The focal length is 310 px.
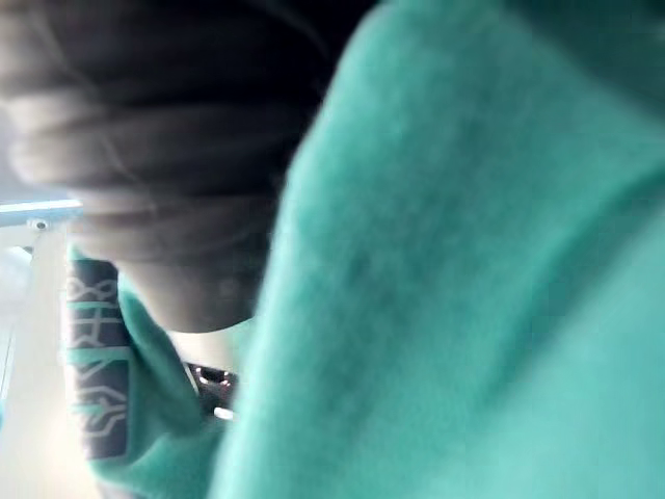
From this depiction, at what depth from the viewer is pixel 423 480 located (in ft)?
0.167

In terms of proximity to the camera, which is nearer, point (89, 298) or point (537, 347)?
point (537, 347)

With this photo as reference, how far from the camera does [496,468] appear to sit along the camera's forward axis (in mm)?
50

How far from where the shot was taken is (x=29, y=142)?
0.181ft

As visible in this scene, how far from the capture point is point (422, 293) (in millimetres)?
52

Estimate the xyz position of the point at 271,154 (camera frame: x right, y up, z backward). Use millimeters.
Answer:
(-11, 22, -64)

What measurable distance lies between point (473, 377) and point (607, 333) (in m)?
0.019

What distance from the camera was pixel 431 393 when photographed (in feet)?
0.169

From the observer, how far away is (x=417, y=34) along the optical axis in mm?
43

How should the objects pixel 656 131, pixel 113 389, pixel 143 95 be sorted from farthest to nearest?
pixel 113 389 > pixel 143 95 > pixel 656 131

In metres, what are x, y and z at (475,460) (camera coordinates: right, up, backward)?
(0.024, -0.031, -0.050)

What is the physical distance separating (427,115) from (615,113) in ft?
0.083

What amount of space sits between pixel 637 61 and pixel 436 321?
44 millimetres

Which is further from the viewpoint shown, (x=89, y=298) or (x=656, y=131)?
(x=89, y=298)

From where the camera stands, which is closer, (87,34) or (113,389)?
(87,34)

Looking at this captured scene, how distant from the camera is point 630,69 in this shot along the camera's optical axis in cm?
4.0

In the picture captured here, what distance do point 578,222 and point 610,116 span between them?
15mm

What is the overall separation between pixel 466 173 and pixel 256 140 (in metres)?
0.039

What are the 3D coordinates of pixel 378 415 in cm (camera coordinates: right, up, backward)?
(0.9, -2.5, -5.1)

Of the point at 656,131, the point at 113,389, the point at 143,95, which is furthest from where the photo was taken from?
the point at 113,389

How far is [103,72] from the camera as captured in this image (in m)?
0.051

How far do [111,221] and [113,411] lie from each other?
0.149 ft

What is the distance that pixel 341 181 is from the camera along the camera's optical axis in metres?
0.048
